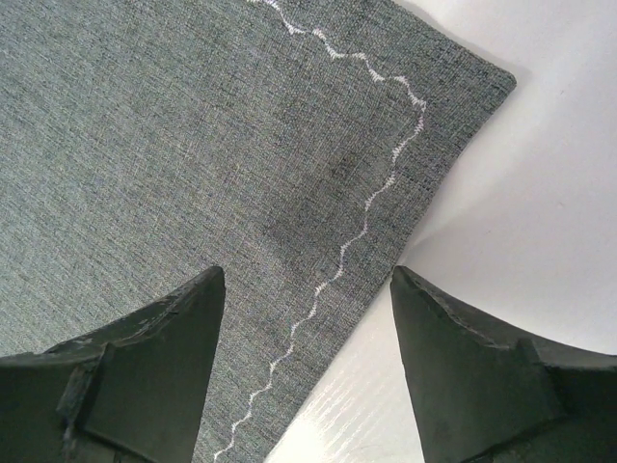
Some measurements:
How do the spot at pixel (468, 222) and the spot at pixel (286, 417) compare, which is closer to the camera? Reply in plain English.
=> The nearer one is the spot at pixel (468, 222).
Need the closer of the spot at pixel (438, 104) and the spot at pixel (180, 57) to the camera. Reply in plain English.
=> The spot at pixel (438, 104) is nearer.
Taking depth into account, what's the distance between the spot at pixel (468, 222) and the spot at pixel (286, 417)? Reply in plain English.
=> Around 12 centimeters.
Quick one: how much further out is the spot at pixel (281, 400) than the spot at pixel (542, 177)? Reply in plain English.
=> It's 5 centimeters deeper.
Along the viewing direction, how far away is the spot at pixel (305, 47)? Reply in plain English.
=> It's 15 centimeters away.
In the actual world, the spot at pixel (180, 57) is how far from the spot at pixel (438, 104)? Reply in plain English.
=> Somewhere around 11 centimeters.
how far is the spot at pixel (542, 177) from the spot at pixel (281, 400) in real life
Reply in plain English.
=> Roughly 15 centimeters.
